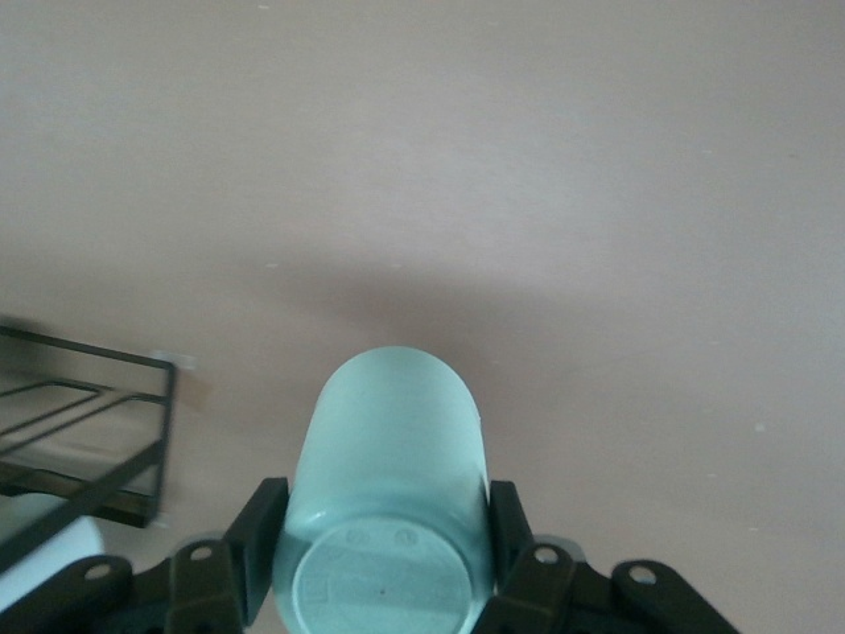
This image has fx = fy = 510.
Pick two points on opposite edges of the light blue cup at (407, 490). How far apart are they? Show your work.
Physical span: about 5.6 cm
Edge pixels: (292, 490), (486, 490)
Span in pixels = 486 - 292 = 194 px
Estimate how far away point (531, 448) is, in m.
0.377
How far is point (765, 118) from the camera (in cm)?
33.3
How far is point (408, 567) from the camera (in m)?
0.126
